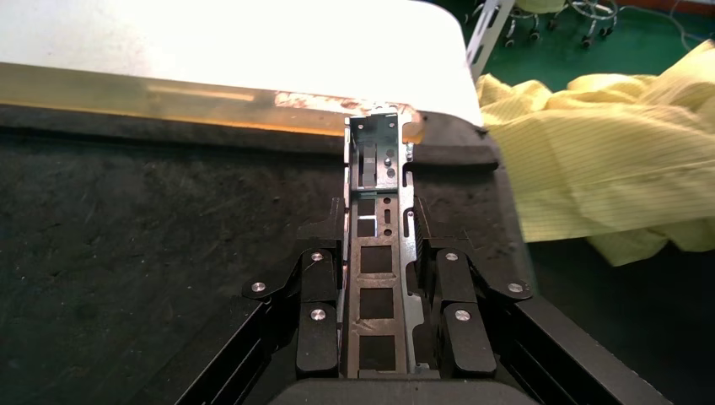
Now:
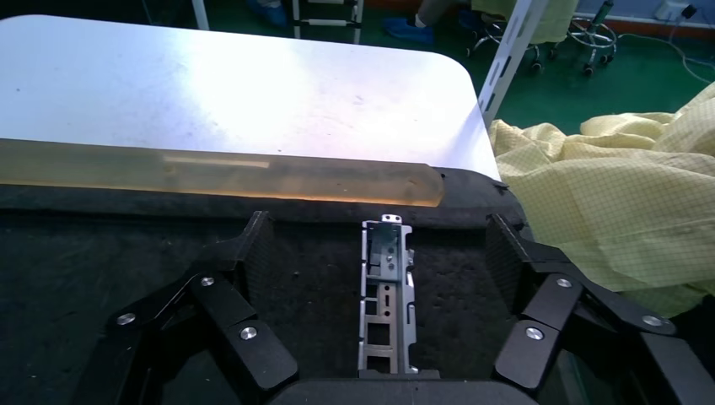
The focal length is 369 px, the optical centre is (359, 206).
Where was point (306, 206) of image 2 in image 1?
[288, 137]
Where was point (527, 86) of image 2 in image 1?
[523, 56]
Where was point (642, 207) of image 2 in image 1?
[614, 156]
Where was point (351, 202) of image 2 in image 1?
[333, 135]
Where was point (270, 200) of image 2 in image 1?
[253, 130]
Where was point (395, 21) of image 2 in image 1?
out of view
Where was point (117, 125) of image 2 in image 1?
[100, 55]
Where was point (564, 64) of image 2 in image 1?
[562, 35]
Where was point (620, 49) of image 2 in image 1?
[621, 22]
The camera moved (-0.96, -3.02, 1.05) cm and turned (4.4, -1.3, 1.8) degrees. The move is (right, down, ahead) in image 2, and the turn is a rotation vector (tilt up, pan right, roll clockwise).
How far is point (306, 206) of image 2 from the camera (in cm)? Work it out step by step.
Same point in image 1: (288, 137)
Lens distortion: small
Without the rotation = (288, 137) rotated by (-4.4, 1.3, -1.8) degrees = (296, 168)
Shift in y = 168 - 206 = -38 px
Pixels from centre = 168 - 206 = -38 px
Depth = (focal length · move down - pixels from centre · move ahead) / shift = (369 · (-3.02) - (-38) · 1.05) / (-38) = (-1114.38 - (-39.9)) / (-38) = -1074.48 / (-38) = 28.3 cm
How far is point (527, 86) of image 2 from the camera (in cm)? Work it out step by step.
Same point in image 1: (523, 56)
Lens distortion: small
Without the rotation = (523, 56) rotated by (-4.4, 1.3, -1.8) degrees = (524, 82)
Shift in y = 82 - 86 = -4 px, too small to triangulate
Depth ≈ 194.7 cm
